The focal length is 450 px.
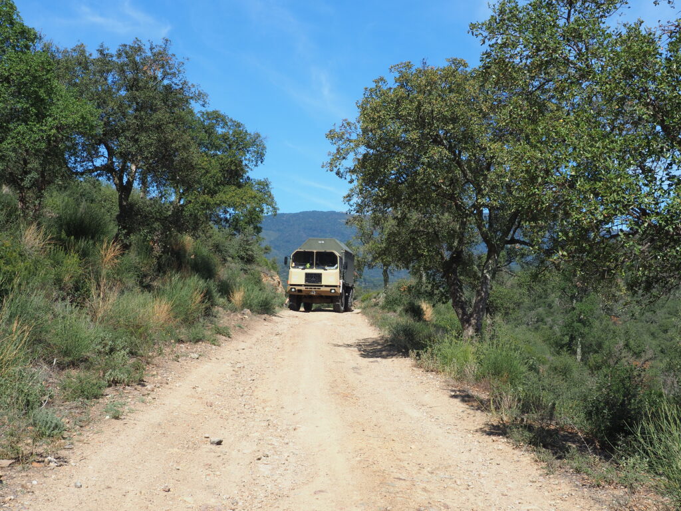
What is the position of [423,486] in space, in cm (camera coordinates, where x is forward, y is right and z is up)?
(459, 85, -233)

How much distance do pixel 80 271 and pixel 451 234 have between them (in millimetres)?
9641

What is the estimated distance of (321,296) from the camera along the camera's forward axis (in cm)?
2481

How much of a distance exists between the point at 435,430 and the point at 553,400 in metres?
2.26

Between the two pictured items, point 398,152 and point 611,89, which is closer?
point 611,89

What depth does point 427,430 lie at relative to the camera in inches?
255

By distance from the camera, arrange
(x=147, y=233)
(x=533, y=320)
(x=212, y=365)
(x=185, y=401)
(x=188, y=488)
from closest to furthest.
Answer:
(x=188, y=488)
(x=185, y=401)
(x=212, y=365)
(x=147, y=233)
(x=533, y=320)

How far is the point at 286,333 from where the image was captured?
50.8 feet

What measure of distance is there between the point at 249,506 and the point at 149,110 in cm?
1209

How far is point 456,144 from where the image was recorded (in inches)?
451

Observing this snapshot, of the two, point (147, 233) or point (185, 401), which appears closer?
point (185, 401)

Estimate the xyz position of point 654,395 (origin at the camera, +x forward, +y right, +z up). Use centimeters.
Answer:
(659, 456, -204)

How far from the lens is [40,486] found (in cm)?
389

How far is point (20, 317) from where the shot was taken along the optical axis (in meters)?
6.62

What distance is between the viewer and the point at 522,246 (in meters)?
15.1

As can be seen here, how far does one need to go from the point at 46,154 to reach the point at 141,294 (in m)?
3.80

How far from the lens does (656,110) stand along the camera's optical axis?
537 cm

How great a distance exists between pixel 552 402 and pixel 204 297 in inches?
410

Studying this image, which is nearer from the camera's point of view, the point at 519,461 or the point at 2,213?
the point at 519,461

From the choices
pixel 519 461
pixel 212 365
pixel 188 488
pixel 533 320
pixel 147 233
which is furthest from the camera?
pixel 533 320

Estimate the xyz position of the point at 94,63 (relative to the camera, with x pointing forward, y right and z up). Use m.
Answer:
(12.65, -6.87, 5.35)

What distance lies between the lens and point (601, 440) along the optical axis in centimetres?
613

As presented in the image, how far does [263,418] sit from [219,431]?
85cm
